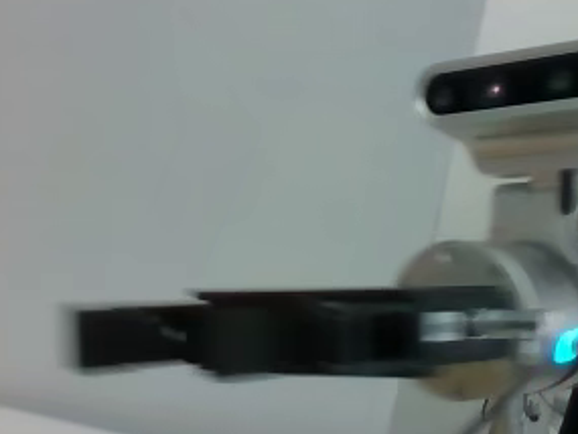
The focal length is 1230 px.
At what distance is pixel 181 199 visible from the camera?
844mm

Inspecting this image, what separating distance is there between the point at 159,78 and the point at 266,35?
0.078m

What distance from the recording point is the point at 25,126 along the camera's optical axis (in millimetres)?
842

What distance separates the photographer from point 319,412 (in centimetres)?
85.7

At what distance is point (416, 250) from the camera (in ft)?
2.759

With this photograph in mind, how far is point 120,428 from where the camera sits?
2.840 ft

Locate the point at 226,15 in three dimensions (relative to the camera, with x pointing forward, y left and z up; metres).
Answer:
(0.827, 0.042, 0.135)

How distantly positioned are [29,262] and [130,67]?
15.3 cm

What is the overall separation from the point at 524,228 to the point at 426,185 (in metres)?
0.335

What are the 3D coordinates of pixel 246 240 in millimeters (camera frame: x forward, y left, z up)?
(845, 29, -16)

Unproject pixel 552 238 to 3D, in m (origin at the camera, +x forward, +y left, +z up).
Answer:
(0.497, -0.105, -0.009)

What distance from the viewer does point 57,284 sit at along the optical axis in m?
0.855

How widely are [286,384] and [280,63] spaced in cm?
22.1

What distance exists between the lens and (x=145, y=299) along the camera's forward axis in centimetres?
85.3

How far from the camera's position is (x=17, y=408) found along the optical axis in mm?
868

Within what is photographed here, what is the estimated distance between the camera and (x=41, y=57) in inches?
32.88
